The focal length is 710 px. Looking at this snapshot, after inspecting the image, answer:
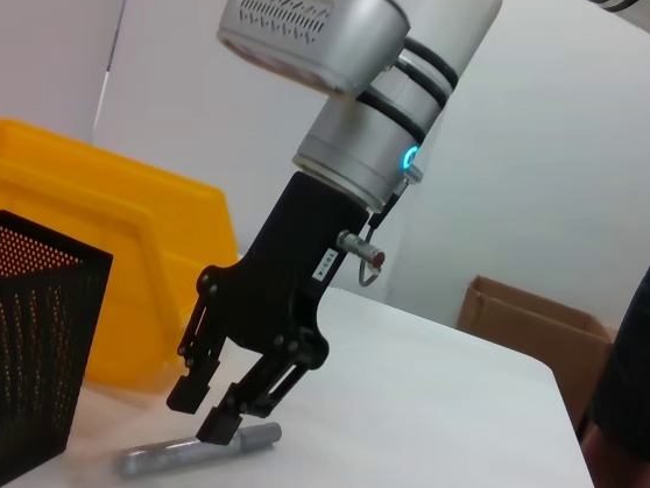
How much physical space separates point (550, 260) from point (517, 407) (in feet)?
7.372

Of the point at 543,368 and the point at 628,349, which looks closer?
the point at 543,368

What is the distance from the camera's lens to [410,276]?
9.369ft

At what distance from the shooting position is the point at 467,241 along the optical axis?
279.5 centimetres

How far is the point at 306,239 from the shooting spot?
340mm

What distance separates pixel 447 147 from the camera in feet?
8.952

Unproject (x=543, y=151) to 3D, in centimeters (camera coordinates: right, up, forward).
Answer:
(82.6, 34.9, 268.3)

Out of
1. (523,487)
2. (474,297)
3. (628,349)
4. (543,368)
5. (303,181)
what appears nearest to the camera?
(303,181)

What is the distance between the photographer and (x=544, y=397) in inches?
26.73

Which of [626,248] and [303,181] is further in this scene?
[626,248]

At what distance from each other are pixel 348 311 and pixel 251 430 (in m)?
0.331

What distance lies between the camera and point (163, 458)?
379mm

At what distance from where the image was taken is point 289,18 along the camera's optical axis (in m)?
0.291

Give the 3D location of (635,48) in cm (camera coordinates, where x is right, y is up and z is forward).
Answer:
(111.6, 70.5, 255.7)

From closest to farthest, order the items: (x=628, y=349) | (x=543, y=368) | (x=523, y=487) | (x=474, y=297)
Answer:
1. (x=523, y=487)
2. (x=543, y=368)
3. (x=628, y=349)
4. (x=474, y=297)

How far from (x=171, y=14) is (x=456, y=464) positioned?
60.8 centimetres

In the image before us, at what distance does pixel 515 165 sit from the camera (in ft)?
8.887

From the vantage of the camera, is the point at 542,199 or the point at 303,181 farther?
the point at 542,199

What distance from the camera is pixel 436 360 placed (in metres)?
0.685

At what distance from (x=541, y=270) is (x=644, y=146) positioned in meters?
0.595

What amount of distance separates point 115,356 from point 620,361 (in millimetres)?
1009

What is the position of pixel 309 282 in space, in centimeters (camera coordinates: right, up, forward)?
(-0.8, -1.9, 34.2)

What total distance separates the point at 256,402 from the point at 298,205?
0.098m
